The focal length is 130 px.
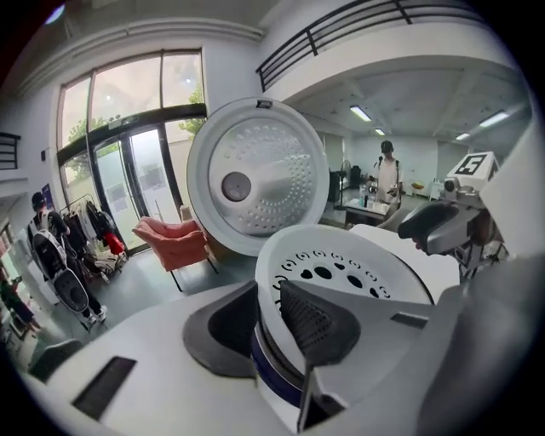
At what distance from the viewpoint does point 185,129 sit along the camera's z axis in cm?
201.5

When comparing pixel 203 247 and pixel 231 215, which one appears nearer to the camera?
pixel 231 215

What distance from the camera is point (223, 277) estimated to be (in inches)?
55.32

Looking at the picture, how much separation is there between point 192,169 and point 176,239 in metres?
1.289

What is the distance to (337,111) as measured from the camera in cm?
268.1

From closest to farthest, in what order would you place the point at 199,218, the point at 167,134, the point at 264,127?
the point at 199,218, the point at 264,127, the point at 167,134

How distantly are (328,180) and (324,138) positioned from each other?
15.740 ft

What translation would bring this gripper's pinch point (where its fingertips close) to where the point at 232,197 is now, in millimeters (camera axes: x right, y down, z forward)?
(-64, -87, 81)

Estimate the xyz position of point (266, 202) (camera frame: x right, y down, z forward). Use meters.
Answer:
(-0.004, -0.029, 0.221)

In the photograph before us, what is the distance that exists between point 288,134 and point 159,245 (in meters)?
1.426

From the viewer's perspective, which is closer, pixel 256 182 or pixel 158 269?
pixel 256 182

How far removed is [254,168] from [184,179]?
2.789 metres

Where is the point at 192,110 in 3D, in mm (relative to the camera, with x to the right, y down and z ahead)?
(-1576, -2221, 1912)

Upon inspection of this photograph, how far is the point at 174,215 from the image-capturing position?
7.673 ft

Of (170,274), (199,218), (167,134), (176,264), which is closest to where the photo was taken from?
(199,218)

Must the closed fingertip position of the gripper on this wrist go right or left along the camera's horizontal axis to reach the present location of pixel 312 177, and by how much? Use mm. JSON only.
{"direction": "right", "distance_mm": 80}

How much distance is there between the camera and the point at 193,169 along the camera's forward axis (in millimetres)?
149

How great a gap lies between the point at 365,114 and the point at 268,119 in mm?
3779

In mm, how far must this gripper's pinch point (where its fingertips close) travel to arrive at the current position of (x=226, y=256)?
1834

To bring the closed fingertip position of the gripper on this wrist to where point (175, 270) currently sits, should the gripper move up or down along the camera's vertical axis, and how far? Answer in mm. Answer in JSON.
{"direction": "down", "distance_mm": 695}

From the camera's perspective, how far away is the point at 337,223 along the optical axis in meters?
2.810

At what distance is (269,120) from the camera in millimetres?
186

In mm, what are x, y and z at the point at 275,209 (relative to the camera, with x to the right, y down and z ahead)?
(11, -18, 230)

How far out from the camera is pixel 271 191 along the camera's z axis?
8.72 inches

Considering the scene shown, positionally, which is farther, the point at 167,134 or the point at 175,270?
the point at 167,134

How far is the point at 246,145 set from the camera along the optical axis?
185 millimetres

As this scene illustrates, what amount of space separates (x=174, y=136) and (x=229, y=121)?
2.955 m
